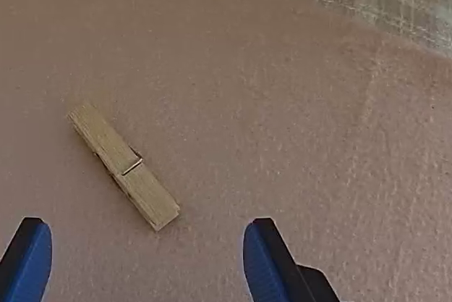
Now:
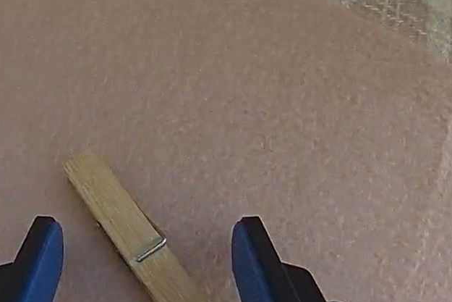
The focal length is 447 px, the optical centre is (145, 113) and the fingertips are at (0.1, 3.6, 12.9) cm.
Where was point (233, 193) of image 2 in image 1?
[194, 131]
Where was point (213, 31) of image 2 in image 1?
[177, 21]
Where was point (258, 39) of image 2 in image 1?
[211, 23]
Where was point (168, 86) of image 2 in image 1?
[144, 61]
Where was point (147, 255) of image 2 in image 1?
[130, 169]
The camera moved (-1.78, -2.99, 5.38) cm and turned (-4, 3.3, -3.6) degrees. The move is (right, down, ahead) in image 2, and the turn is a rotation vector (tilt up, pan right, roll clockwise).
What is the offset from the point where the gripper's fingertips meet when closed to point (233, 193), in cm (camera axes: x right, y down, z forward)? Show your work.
Match in image 1: (194, 131)
Lens distortion: small
Corrected for the turn = (194, 131) rotated by (4, -3.3, 3.6) degrees = (168, 102)
Shift in y = 102 - 193 = -91 px
Pixels from centre = 102 - 113 = -11 px
Depth = (focal length * move down - pixels from centre * move ahead) / shift = (447 * (-2.99) - (-11) * 5.38) / (-91) = (-1336.53 - (-59.18)) / (-91) = -1277.35 / (-91) = 14.0 cm
Right of the camera = (x - centre x) * depth / focal length = (233 - 145) * 14.0 / 447 = 2.8 cm
Down from the camera = (y - centre y) * depth / focal length = (193 - 113) * 14.0 / 447 = 2.5 cm
From the fingertips = (right, down, depth) - fingertips = (2.8, 2.5, 14.0) - (0.1, 3.6, 12.9) = (2.7, -1.1, 1.1) cm
Would the fingertips close on that exact spot? maybe
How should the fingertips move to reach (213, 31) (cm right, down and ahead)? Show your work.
Match in image 1: (177, 21)
Lens distortion: small
Corrected for the turn = (177, 21) rotated by (4, -3.3, 3.6) degrees = (158, -10)
Shift in x = 158 - 213 = -55 px
Pixels from centre = 158 - 145 = 13 px
Depth = (focal length * move right - pixels from centre * move ahead) / shift = (447 * (-1.78) - 13 * 5.38) / (-55) = (-795.66 - 69.94) / (-55) = -865.6 / (-55) = 15.7 cm
Right of the camera = (x - centre x) * depth / focal length = (213 - 145) * 15.7 / 447 = 2.4 cm
Down from the camera = (y - centre y) * depth / focal length = (31 - 113) * 15.7 / 447 = -2.9 cm
From the fingertips = (right, down, depth) - fingertips = (2.4, -2.9, 15.7) - (0.1, 3.6, 12.9) = (2.3, -6.5, 2.8) cm
Would the fingertips close on that exact spot? no
